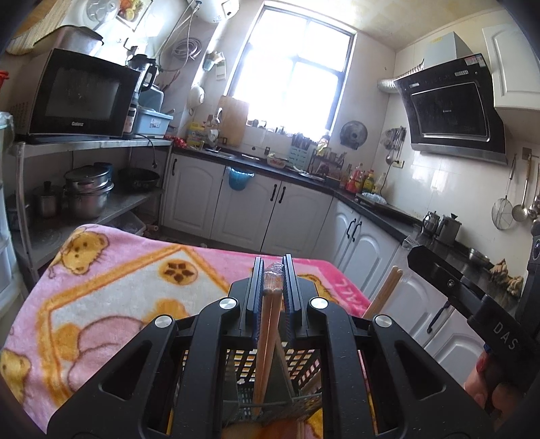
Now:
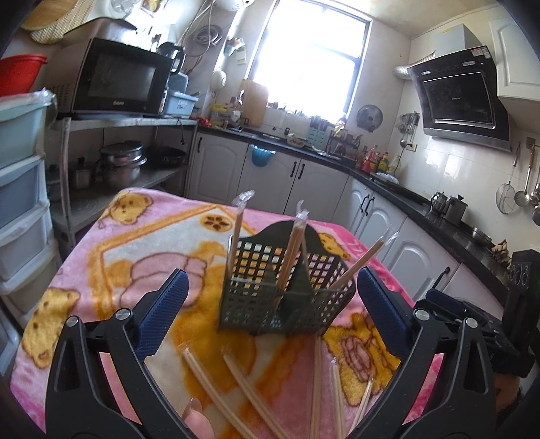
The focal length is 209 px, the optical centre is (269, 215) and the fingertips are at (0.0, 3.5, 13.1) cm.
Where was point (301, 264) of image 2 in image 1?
[274, 355]
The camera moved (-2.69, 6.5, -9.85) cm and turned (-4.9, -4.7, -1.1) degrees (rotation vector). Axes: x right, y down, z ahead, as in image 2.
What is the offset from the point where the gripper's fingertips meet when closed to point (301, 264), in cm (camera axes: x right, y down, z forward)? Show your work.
In image 1: (274, 355)
Lens distortion: too large to triangulate
Depth: about 29.9 cm
Right of the camera: about 4.7 cm
Down from the camera: about 7.2 cm
From the fingertips = (right, down, depth) - fingertips = (4.7, 7.2, 29.9) - (0.0, 3.5, 13.1) = (4.7, 3.7, 16.8) cm
Would the fingertips close on that exact spot? no
